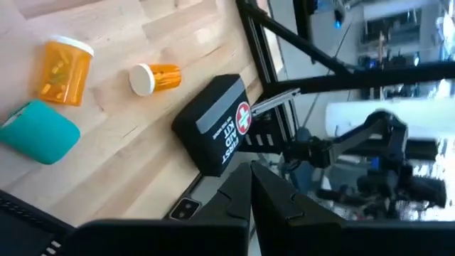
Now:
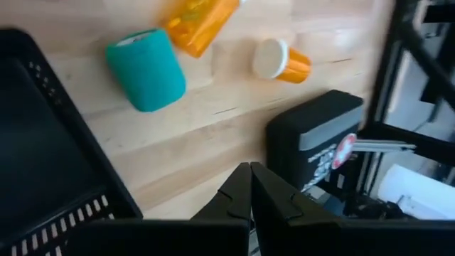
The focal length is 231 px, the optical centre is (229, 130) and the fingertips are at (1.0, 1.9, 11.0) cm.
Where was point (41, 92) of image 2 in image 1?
out of view
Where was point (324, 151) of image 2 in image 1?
[224, 125]
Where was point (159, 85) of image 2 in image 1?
[54, 139]
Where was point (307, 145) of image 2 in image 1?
[206, 127]
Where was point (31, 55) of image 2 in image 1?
out of view
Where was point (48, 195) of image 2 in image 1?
out of view
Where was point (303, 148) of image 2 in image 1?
[204, 131]
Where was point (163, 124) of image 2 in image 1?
[79, 165]
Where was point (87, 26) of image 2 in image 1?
out of view
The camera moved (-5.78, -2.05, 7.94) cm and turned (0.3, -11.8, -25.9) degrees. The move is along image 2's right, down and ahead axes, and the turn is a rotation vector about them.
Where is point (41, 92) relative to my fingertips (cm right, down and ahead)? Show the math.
In image 1: out of view, so can't triangulate
Depth ≈ 16.0 cm
Right of the camera ≈ -13.2 cm
Down from the camera ≈ -2.6 cm
Offset = (right, down, depth) - fingertips = (-13.2, -2.6, 16.0) - (1.0, 1.9, 11.0) = (-14.2, -4.5, 5.0) cm
Is that point where the fingertips would close? no
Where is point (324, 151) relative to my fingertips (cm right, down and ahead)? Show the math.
In image 1: (224, 125)
Lens distortion: small
Without the rotation = (224, 125) rotated by (-0.3, 11.8, 25.9) degrees = (273, 135)
Shift in x = 273 - 324 = -51 px
Pixels from centre = 273 - 229 = 44 px
Depth = (focal length * move right - pixels from centre * move ahead) / shift = (231 * (-5.78) - 44 * 7.94) / (-51) = (-1335.18 - 349.36) / (-51) = -1684.54 / (-51) = 33.0 cm
Right of the camera = (x - centre x) * depth / focal length = (324 - 229) * 33.0 / 231 = 13.6 cm
Down from the camera = (y - centre y) * depth / focal length = (151 - 130) * 33.0 / 231 = 3.0 cm
Offset = (right, down, depth) - fingertips = (13.6, 3.0, 33.0) - (1.0, 1.9, 11.0) = (12.6, 1.1, 22.0) cm
Is that point where the fingertips would close? no
